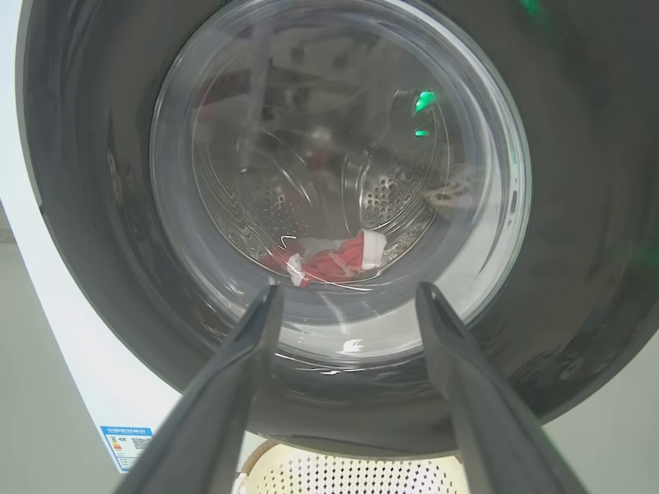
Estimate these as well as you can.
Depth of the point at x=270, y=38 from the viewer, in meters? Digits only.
0.290
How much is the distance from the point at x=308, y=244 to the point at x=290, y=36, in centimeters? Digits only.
22.1
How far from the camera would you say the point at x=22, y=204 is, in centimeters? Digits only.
31.5
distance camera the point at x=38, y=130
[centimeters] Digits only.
24.6
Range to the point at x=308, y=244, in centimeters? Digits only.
42.3
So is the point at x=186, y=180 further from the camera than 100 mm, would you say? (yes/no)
yes
